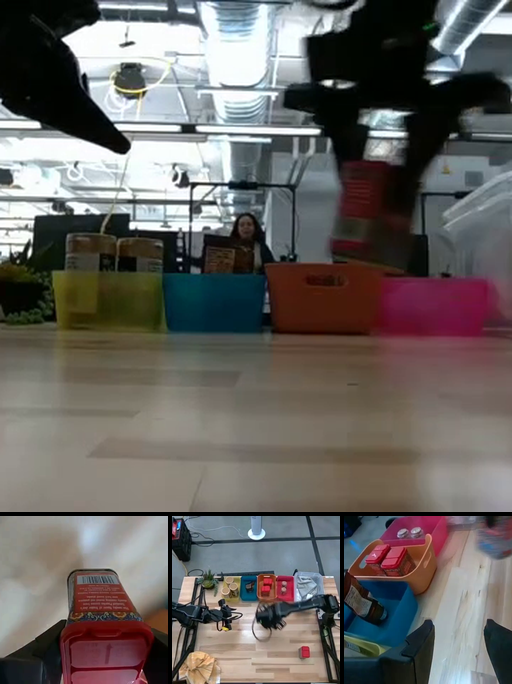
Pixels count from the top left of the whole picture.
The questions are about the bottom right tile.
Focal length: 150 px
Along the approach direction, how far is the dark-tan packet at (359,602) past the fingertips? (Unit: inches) 7.3 in forward.
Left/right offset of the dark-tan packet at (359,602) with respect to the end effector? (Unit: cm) Just about 18.2 cm left.
